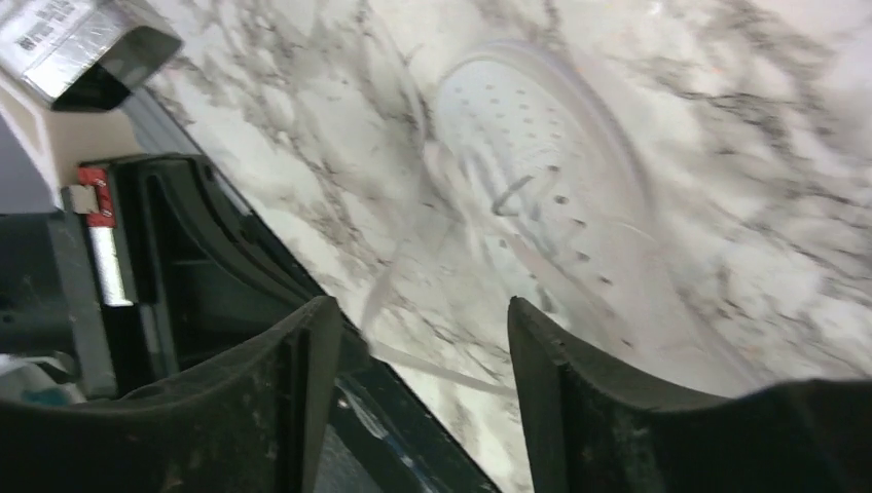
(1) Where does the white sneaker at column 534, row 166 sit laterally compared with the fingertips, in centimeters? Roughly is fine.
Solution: Right: 6 cm
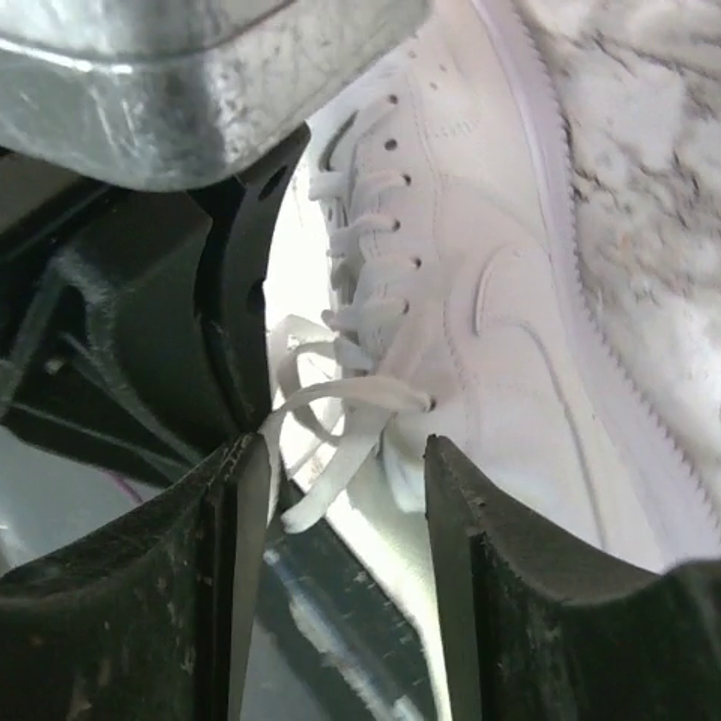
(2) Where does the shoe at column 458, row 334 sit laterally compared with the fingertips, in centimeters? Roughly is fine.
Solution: Right: 3 cm
